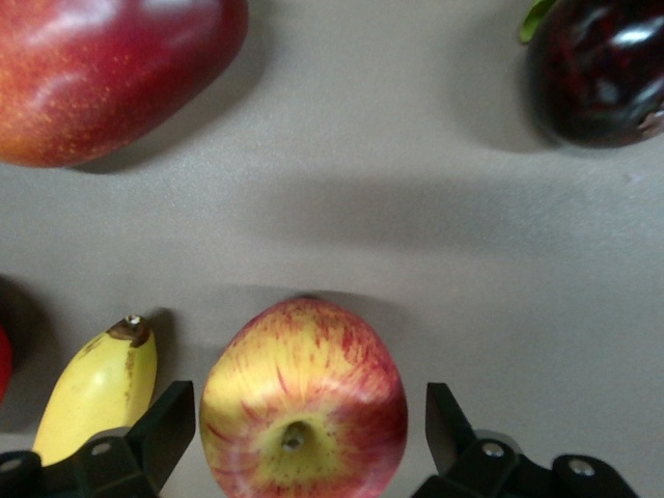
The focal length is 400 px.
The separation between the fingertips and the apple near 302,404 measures five centimetres.
